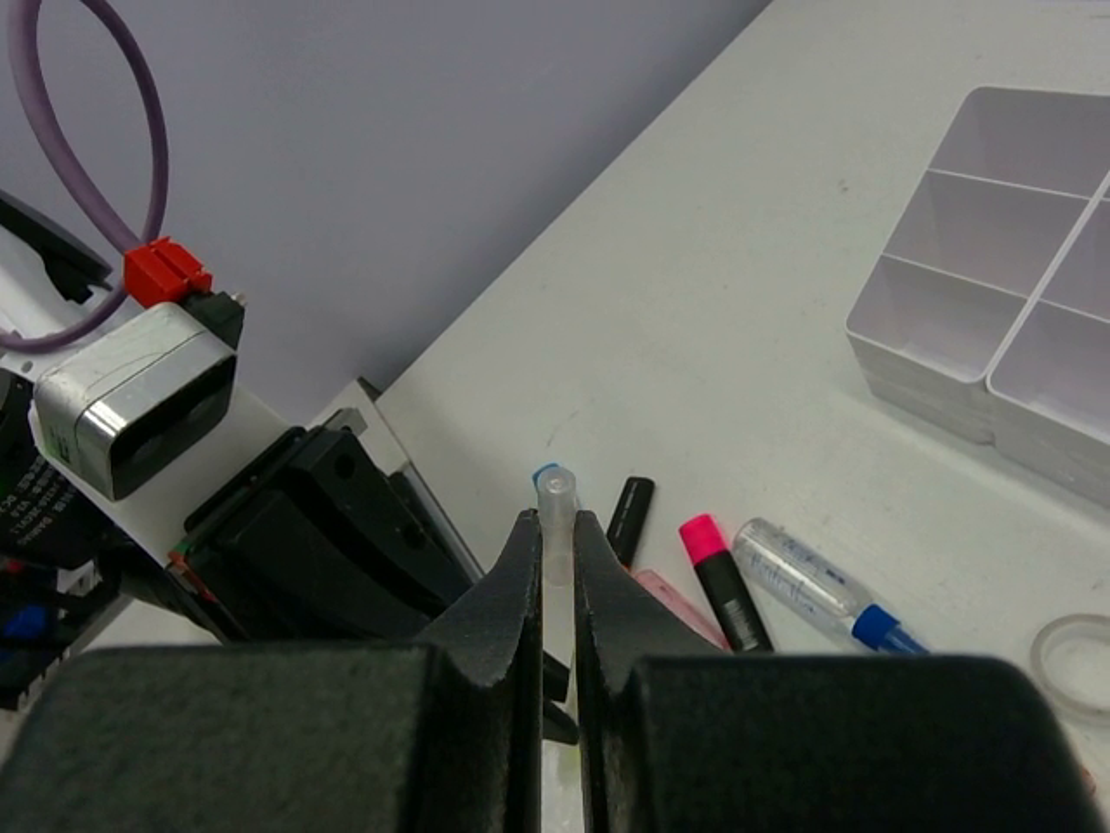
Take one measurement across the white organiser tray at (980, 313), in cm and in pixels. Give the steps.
Physical size ≈ 20.7 cm
Opposite edges: (978, 89), (978, 441)
Size in pixels = 441 - 89 = 352 px
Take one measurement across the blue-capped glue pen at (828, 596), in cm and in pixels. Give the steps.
Physical size ≈ 3.4 cm
Opposite edges: (812, 621), (844, 574)
Size in pixels = sqrt((844 - 812)^2 + (621 - 574)^2) = 57 px
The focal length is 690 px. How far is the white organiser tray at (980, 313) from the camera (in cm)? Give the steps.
Distance = focal length * physical size / size in pixels = 690 * 20.7 / 352 = 40.6 cm
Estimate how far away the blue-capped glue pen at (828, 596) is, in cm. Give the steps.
Distance = focal length * physical size / size in pixels = 690 * 3.4 / 57 = 41.2 cm
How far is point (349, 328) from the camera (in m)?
0.799
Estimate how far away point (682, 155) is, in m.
0.744
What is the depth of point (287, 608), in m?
0.197
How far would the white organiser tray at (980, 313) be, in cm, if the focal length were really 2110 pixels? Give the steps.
Distance = focal length * physical size / size in pixels = 2110 * 20.7 / 352 = 124.1 cm
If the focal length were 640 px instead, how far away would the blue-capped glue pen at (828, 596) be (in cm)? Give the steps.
Distance = focal length * physical size / size in pixels = 640 * 3.4 / 57 = 38.2 cm
